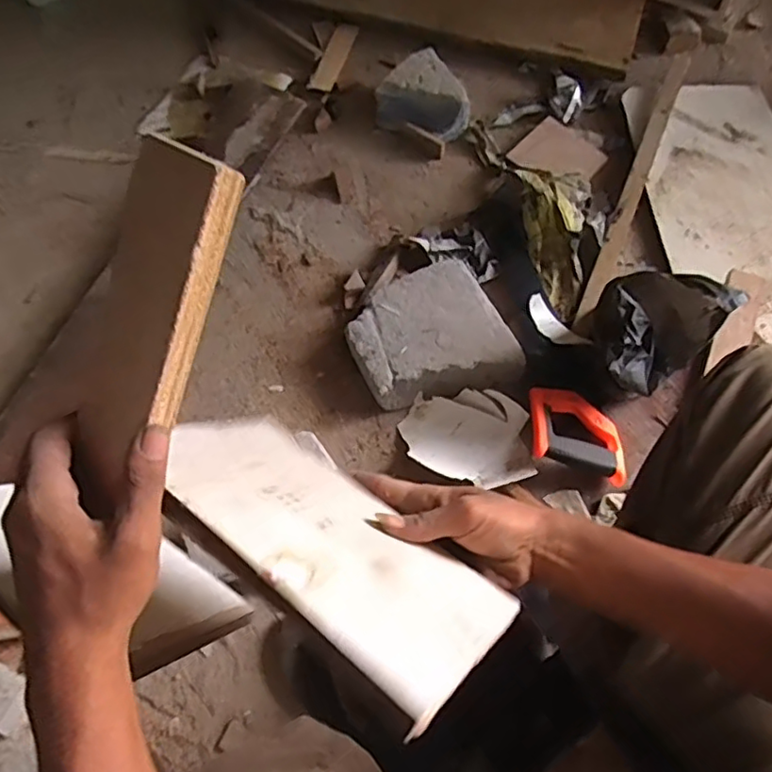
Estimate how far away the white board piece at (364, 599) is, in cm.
39.2
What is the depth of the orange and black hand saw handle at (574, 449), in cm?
79.4
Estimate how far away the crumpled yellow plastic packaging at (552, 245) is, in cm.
92.3
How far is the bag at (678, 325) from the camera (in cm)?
78.3
